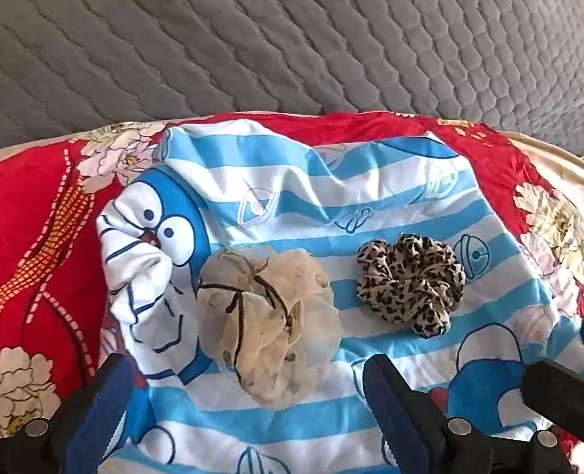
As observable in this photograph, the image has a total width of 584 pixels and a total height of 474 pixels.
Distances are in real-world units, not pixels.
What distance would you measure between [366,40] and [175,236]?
1.393 ft

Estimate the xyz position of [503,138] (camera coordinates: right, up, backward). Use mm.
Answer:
(343, 163, -445)

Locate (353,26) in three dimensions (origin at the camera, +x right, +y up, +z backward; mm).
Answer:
(98, 311, -419)

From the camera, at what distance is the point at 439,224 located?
280 mm

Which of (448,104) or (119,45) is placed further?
(448,104)

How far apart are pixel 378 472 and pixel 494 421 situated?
0.109m

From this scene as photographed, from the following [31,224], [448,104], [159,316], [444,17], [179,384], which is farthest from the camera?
[448,104]

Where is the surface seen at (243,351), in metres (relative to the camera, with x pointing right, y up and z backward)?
(-0.022, -0.054, -0.150)

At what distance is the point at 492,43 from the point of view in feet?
1.599

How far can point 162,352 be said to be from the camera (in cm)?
18.3

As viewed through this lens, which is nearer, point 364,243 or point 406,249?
point 406,249

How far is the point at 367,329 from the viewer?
0.709 feet

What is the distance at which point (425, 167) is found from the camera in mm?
242

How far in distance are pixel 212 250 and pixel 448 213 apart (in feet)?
0.671

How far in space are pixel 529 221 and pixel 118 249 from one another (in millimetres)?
402

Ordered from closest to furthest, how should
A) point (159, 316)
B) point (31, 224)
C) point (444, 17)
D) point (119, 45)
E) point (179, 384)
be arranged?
point (179, 384)
point (159, 316)
point (31, 224)
point (119, 45)
point (444, 17)

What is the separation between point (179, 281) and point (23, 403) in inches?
5.40

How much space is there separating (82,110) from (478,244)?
48.3cm

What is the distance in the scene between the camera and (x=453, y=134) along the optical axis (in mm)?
420

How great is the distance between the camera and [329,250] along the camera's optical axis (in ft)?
0.850

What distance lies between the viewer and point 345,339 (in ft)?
0.677

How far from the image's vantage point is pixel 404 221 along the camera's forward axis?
0.906 feet

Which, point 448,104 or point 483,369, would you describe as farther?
point 448,104
